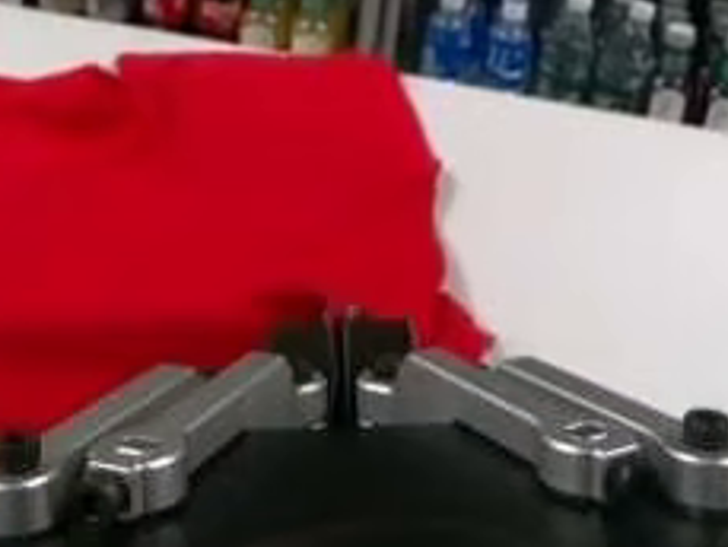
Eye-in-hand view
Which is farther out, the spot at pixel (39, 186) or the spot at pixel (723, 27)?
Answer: The spot at pixel (723, 27) lies farther out.
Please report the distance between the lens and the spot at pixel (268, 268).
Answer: I'd estimate 39.9 centimetres.
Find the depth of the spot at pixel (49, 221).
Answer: Around 41.2 centimetres.
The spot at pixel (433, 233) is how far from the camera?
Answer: That's 42.8 centimetres.
